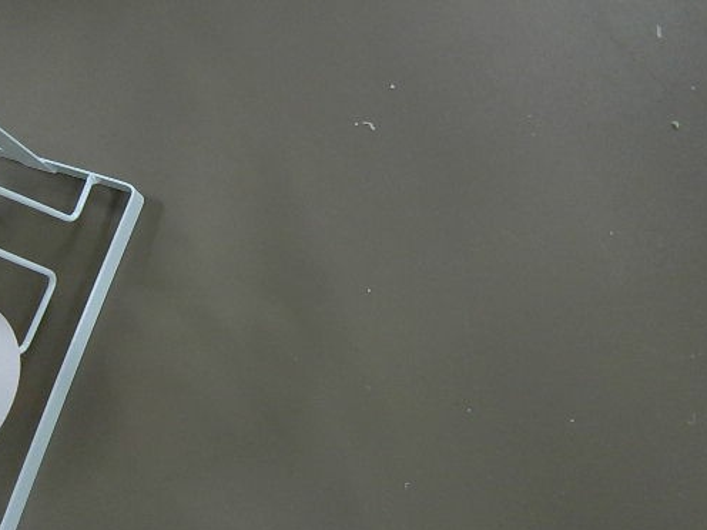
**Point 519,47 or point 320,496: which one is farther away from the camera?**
point 519,47

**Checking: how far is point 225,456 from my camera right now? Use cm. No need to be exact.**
32 cm

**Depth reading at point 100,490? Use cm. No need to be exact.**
32 cm

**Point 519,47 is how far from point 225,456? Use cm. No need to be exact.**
27 cm

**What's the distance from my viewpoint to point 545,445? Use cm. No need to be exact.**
32 cm

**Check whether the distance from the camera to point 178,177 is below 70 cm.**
yes

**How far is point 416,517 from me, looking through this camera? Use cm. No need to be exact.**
31 cm

